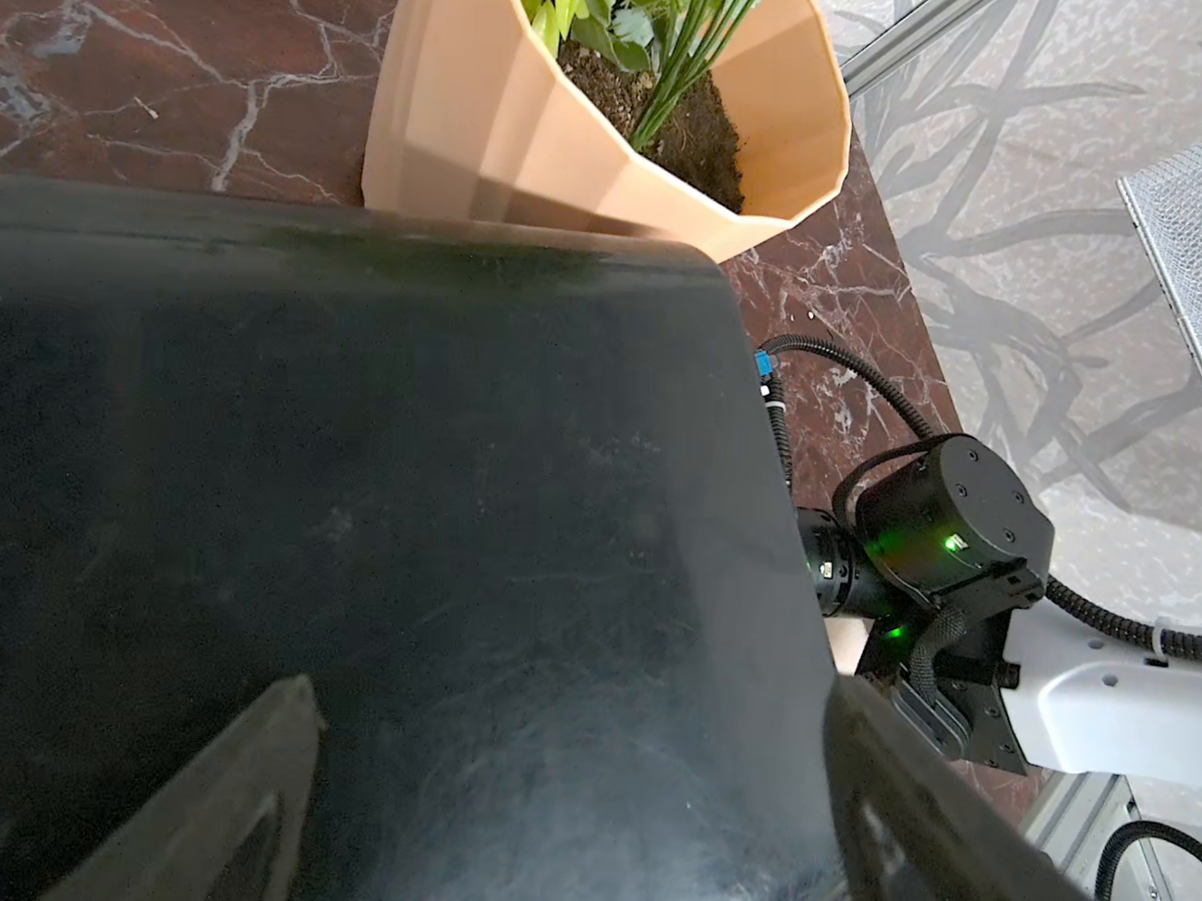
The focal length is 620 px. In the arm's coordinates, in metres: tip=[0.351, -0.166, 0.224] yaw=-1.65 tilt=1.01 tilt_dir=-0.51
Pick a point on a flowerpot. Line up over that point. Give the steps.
Flowerpot: at (491, 143)
Going straight down, the gripper lands at: (483, 699)
Offset right in the image: about 0.015 m
Offset up in the image: about 0.160 m
Image right, in the arm's axes = (cos(yaw), sin(yaw)) = (cos(-1.65), sin(-1.65)) = (-0.079, -0.997)
Image up, in the arm's axes = (-sin(yaw), cos(yaw)) = (0.997, -0.079)
Move = offset right * image right + offset up * image up = 0.015 * (-0.079, -0.997) + 0.160 * (0.997, -0.079) = (0.158, -0.028) m
Target = tip + move = (0.351, -0.166) + (0.158, -0.028) = (0.509, -0.194) m
Length of the move = sqrt(0.158^2 + (-0.028)^2) = 0.160 m
Lined up before the move (within 0.02 m)? 0.160 >= 0.02, so no
